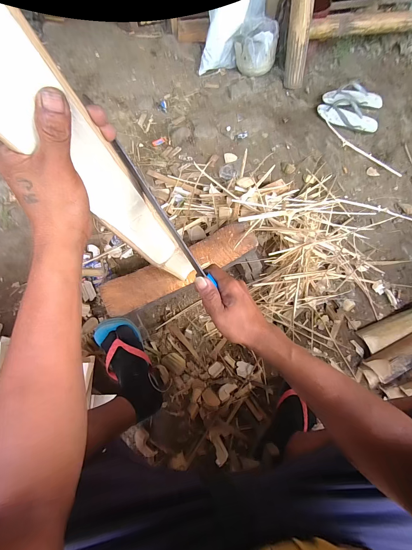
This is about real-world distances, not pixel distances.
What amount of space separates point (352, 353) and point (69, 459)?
76.3 centimetres

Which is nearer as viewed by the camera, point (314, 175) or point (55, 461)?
point (55, 461)

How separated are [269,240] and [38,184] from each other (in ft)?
2.379

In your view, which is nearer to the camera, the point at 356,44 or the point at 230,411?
the point at 230,411

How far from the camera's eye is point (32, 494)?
0.203 m

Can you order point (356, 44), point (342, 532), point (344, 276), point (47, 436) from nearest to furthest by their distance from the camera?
point (47, 436), point (342, 532), point (344, 276), point (356, 44)

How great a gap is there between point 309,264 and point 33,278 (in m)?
0.730

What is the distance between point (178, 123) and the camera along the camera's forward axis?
3.571ft

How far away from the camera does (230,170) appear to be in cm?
99.9

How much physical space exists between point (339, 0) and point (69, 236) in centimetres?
196.8

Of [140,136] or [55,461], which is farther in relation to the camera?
[140,136]

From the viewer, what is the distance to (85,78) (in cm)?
116.2

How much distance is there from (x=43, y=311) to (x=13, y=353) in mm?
42

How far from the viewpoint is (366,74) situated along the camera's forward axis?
1255mm

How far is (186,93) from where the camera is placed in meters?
1.177

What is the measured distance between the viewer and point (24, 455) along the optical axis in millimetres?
207

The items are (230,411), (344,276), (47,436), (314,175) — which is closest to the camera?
(47,436)

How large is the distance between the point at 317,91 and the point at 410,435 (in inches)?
55.10

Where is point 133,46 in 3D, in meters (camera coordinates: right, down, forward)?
(-0.349, -1.099, 1.268)

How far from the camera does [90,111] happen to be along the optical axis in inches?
8.94

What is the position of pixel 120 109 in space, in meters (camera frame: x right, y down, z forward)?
(-0.362, -0.701, 1.115)

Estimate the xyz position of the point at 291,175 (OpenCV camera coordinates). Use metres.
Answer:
(0.328, -0.382, 1.013)

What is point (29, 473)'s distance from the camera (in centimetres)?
20.6
